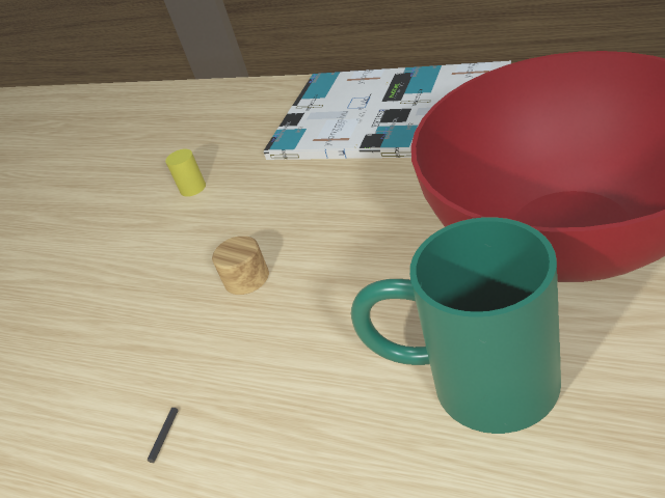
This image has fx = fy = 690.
[request] So how far away from us is the book at 365,111 in this picture? Measure in cm.
[reply] I'd estimate 59.8 cm.
[request] Please report the distance between the lens and the bowl at 586,155. Measure in cm.
[reply] 46.8 cm, roughly.
[request] At what distance from the camera does the mug at 482,349 appear? Measure in cm.
[reply] Maybe 30.5 cm.
[request] Where along the depth axis is point 494,322, counting from the camera? Measure in cm.
[reply] The camera is 29.3 cm from point 494,322.
[request] point 602,311 further from lens than point 282,140
(yes/no)
[reply] no
[request] Of point 524,178 and point 458,448, is the latter farther from the camera? (yes/no)
[reply] no
[request] Is point 661,344 more than 61 cm from where the picture was taken? (yes/no)
[reply] no
[request] depth from camera for point 130,495
Measure in cm.
[reply] Around 37.1 cm.
